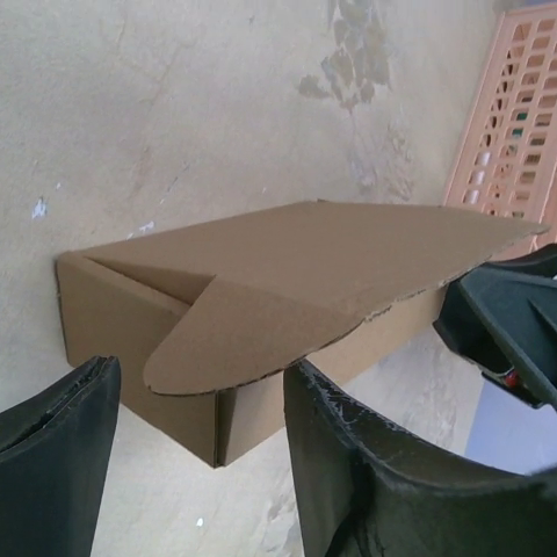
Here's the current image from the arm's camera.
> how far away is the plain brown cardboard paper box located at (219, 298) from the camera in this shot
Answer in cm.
14.5
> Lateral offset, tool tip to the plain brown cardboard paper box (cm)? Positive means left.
-0.6
